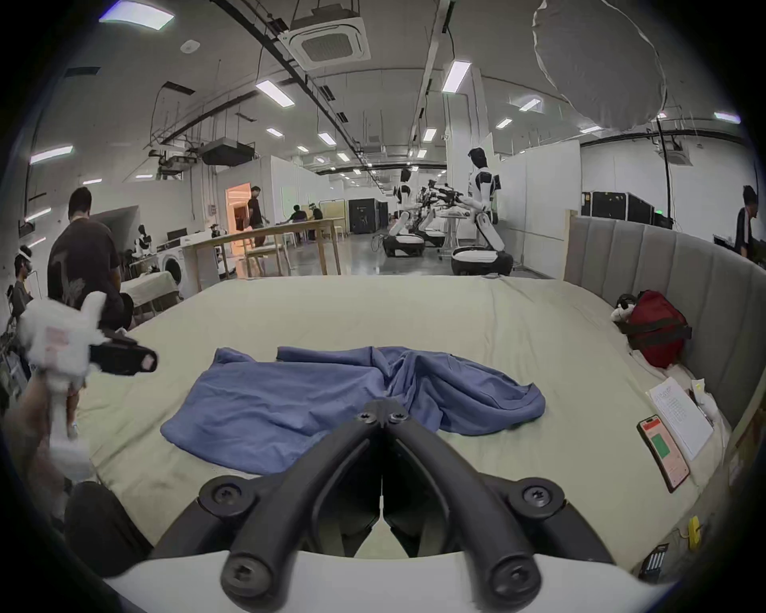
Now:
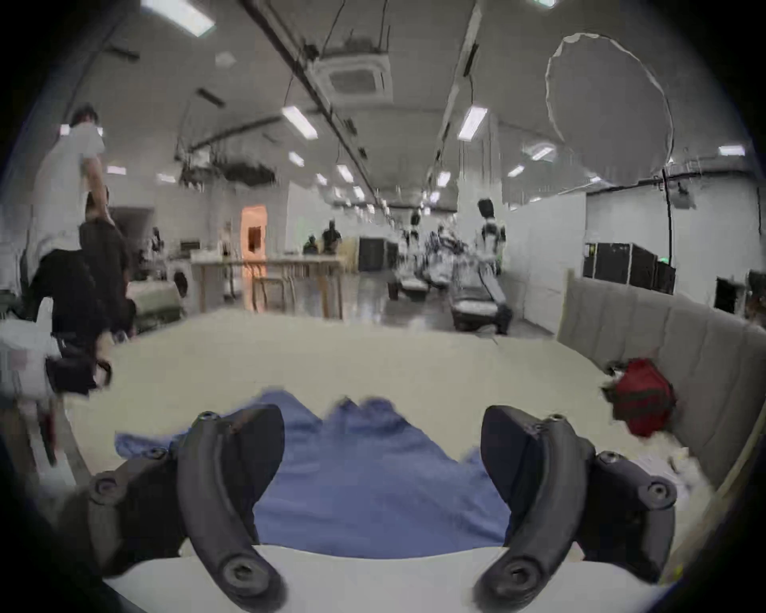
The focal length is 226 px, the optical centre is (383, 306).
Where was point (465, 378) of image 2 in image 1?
[482, 313]
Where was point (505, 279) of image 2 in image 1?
[502, 227]
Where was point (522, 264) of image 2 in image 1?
[518, 212]
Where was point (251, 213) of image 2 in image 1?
[234, 192]
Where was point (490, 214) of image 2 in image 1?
[482, 163]
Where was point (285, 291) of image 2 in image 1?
[280, 261]
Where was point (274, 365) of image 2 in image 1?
[283, 322]
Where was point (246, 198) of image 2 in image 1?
[228, 179]
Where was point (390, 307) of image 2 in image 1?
[388, 264]
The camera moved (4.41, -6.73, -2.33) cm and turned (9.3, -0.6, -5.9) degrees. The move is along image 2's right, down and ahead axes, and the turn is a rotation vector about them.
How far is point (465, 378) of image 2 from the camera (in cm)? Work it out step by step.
In image 1: (482, 313)
Lens distortion: small
Corrected for the turn = (482, 313) rotated by (-9.3, 0.6, 5.9) degrees = (484, 361)
Disparity in x = 484 − 465 = 19 px
Pixels from centre = 484 − 383 = 101 px
Depth = (focal length × move right − pixels from centre × move ahead) ÷ disparity = (226 × 4.41 − 101 × (-2.33)) ÷ 19 = (996.66 − (-235.33)) ÷ 19 = 1231.99 ÷ 19 = 64.8 cm
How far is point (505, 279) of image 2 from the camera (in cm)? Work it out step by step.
In image 1: (502, 227)
Lens distortion: too large to triangulate
Depth ≈ 347.1 cm
